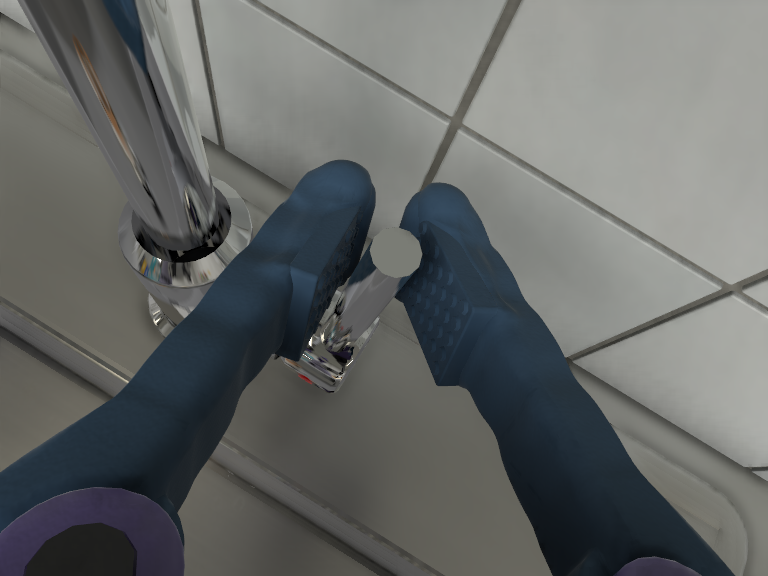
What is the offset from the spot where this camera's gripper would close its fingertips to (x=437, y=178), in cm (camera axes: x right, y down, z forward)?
(2.0, -2.5, 7.0)

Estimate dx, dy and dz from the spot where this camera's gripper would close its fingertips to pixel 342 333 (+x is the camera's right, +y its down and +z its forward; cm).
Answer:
(-1.1, 2.8, 2.3)

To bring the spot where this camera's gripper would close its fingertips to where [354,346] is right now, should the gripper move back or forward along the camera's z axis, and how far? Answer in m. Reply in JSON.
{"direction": "forward", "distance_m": 0.052}

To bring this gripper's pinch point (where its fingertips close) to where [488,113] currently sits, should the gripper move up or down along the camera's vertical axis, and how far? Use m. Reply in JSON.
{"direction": "up", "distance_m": 0.036}

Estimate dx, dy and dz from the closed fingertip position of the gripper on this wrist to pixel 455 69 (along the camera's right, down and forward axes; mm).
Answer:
(21, -46, 22)

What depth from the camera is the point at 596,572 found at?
0.072 meters

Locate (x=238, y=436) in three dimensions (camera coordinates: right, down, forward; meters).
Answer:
(-0.061, 0.062, 0.235)

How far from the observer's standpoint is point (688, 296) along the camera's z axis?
186mm

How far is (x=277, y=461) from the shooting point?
235 millimetres

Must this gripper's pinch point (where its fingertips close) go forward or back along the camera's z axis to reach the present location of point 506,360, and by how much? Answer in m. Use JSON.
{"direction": "back", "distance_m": 0.037}

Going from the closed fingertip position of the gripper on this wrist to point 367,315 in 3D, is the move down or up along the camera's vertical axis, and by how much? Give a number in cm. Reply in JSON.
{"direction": "down", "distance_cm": 2.2}

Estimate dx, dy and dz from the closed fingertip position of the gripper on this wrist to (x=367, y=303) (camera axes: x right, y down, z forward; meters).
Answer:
(-0.003, 0.019, -0.012)

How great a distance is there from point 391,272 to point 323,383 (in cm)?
9.9

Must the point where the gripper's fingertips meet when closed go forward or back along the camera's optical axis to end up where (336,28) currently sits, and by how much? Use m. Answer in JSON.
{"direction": "forward", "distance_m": 0.033}

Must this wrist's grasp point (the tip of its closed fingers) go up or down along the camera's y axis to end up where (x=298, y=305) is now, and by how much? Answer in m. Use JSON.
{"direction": "down", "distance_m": 0.019}

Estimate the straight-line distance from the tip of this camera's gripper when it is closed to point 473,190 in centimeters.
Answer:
7.5

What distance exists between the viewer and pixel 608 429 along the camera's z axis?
87 millimetres

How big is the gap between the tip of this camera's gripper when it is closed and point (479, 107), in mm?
56
